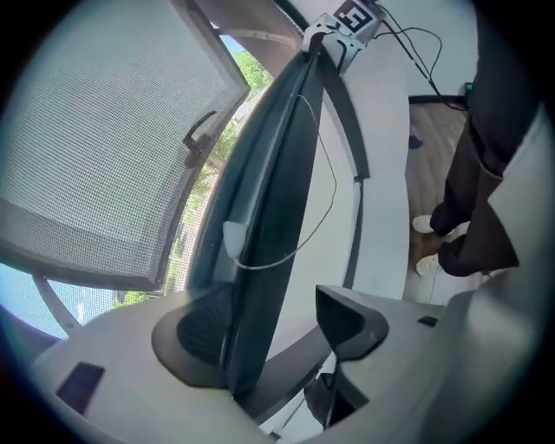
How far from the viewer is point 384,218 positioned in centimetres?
71.5

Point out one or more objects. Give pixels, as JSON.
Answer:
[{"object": "bar", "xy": [278, 174]}, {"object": "thin cord", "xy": [335, 187]}]

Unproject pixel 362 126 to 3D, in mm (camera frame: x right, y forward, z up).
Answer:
(488, 581, 552)

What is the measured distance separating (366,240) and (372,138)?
0.64 meters

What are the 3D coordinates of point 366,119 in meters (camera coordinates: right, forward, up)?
(0.495, 0.537, 0.572)

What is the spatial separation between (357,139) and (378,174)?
0.33m

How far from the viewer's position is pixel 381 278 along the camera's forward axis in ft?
2.05

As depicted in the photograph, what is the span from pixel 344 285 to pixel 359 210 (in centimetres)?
50.7

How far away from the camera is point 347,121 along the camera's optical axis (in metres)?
0.59

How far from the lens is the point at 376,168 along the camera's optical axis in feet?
2.51

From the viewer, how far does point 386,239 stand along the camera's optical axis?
0.68 m

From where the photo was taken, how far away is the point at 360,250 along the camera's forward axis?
2.423ft

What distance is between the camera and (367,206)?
0.79 meters

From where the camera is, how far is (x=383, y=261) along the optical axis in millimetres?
650

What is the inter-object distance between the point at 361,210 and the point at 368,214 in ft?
0.18
